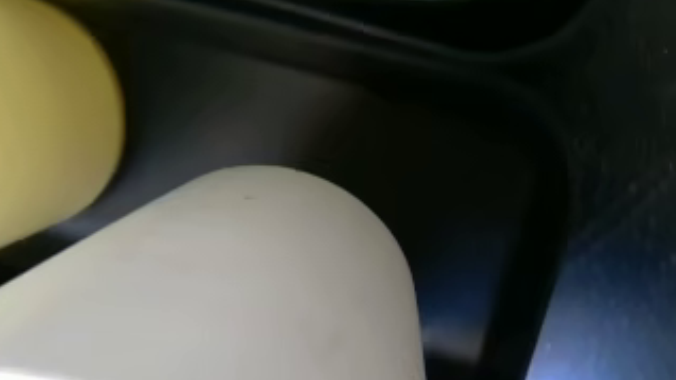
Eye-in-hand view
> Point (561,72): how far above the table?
It's 0.0 centimetres up.
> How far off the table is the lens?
The camera is at 16.6 centimetres.
